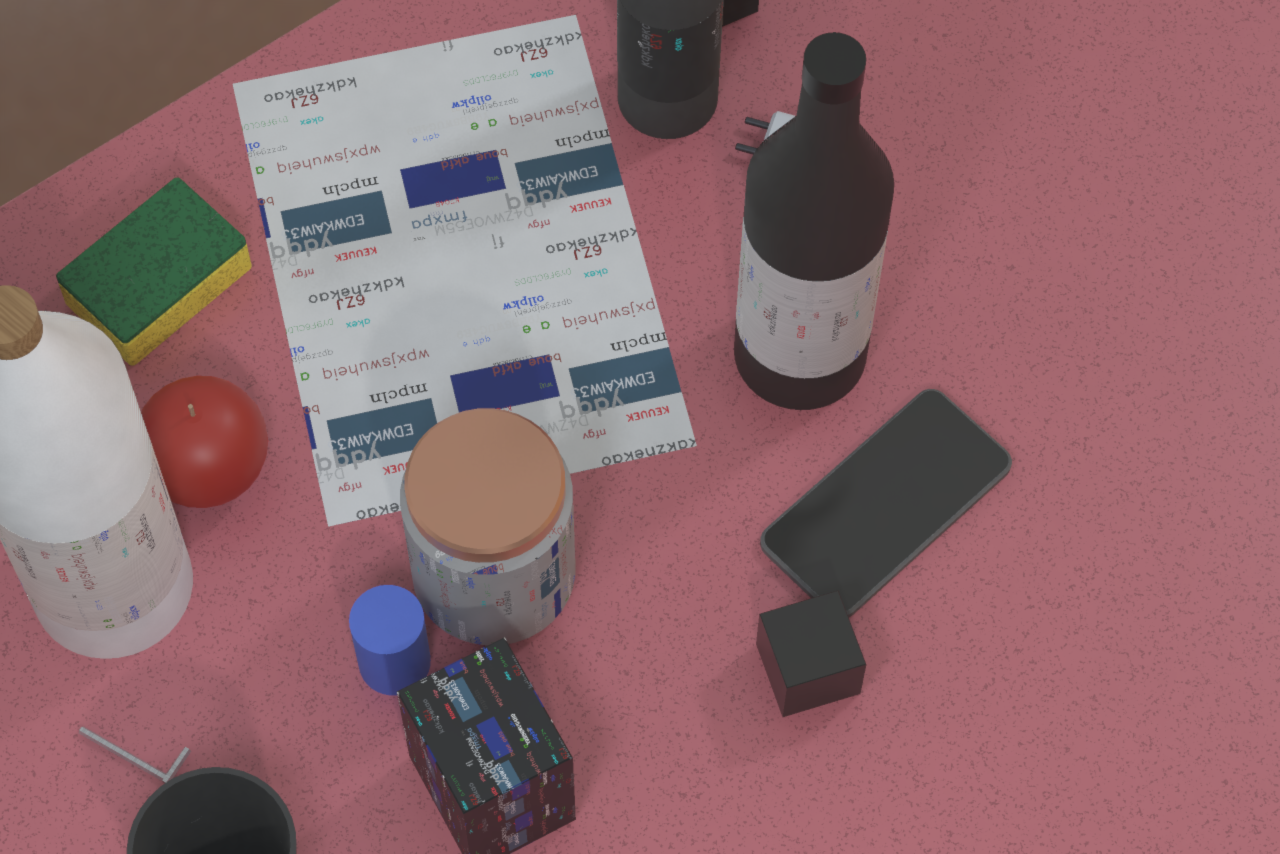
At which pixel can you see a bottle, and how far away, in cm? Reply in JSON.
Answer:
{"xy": [813, 239], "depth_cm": 147.0}

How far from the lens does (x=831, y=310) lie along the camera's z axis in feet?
5.038

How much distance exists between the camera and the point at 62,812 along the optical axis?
153.4 cm

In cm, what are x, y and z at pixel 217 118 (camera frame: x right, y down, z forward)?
(-25.0, -18.3, 172.2)

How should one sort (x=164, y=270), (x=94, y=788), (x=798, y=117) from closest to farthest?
(x=798, y=117) < (x=94, y=788) < (x=164, y=270)

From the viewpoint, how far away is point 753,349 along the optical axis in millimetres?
1602

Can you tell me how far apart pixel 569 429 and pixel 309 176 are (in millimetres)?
225

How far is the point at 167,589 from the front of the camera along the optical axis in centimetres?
154.1

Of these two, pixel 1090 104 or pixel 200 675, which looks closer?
pixel 200 675

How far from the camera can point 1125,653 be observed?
1.576 meters

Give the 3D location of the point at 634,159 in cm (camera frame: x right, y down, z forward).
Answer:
(-0.3, -15.7, 171.1)

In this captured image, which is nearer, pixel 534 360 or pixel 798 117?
pixel 798 117

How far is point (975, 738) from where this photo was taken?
1554 mm

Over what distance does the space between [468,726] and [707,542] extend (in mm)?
214

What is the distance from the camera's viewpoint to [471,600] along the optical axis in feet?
4.971

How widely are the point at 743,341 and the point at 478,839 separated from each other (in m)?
0.322

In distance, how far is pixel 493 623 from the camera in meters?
1.542

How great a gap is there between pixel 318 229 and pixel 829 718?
1.367ft
